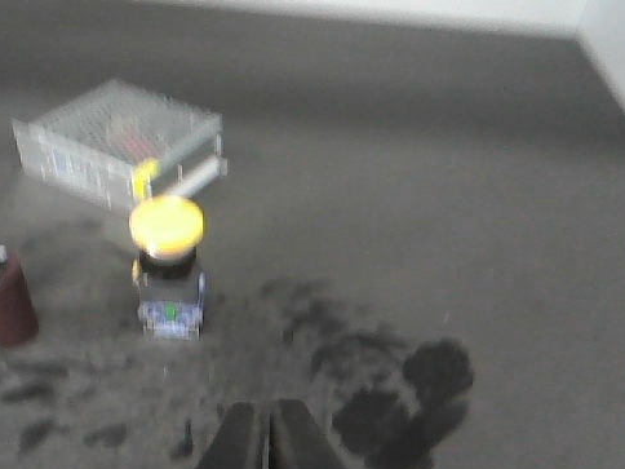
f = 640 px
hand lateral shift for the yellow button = 4.9 centimeters left.
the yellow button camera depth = 33.8 centimeters.
